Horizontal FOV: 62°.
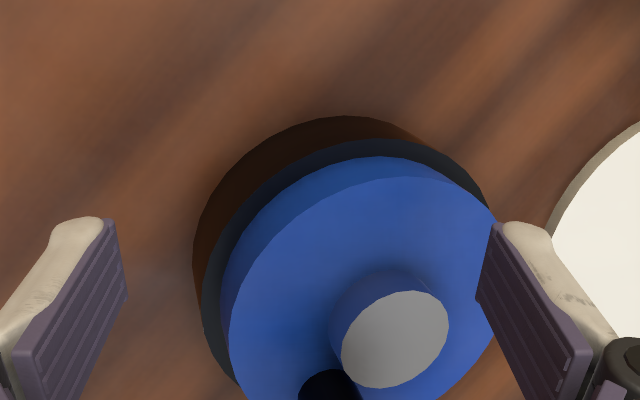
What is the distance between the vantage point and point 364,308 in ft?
0.501

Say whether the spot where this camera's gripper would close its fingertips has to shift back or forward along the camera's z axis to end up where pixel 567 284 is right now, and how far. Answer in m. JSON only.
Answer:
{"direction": "back", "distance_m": 0.024}

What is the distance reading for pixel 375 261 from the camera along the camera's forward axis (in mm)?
162

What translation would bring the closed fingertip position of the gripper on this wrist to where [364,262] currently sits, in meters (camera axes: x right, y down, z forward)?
(0.017, 0.003, 0.025)

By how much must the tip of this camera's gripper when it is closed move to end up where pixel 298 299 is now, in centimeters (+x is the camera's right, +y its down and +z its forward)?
(-0.3, 1.4, 2.3)

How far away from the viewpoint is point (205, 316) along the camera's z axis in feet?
0.564

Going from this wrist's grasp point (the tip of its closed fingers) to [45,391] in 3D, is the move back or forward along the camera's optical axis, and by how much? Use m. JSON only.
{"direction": "back", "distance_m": 0.039}

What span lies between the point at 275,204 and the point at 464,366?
9.5 cm

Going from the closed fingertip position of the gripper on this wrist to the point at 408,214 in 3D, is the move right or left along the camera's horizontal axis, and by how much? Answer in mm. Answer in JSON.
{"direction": "right", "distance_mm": 30}

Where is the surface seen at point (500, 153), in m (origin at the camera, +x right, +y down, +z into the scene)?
(0.074, -0.019, 0.218)

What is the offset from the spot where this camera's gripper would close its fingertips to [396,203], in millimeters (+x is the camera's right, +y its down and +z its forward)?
(26, -15, 20)

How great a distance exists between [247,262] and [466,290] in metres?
0.076

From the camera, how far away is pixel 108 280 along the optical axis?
0.124m

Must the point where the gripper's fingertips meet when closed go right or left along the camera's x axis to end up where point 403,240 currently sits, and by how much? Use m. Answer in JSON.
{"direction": "right", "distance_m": 0.029}

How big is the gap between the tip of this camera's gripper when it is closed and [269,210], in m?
0.029

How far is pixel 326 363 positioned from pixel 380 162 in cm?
6.7

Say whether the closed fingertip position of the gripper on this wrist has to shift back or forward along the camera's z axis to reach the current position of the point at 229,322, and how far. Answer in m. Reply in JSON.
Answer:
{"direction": "forward", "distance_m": 0.020}

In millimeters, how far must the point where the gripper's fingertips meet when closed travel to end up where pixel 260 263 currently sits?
19

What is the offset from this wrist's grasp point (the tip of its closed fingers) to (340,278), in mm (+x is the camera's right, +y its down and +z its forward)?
(10, 8, 25)

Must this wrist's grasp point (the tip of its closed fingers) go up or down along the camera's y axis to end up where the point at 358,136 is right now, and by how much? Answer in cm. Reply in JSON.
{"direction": "up", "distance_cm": 3.6}
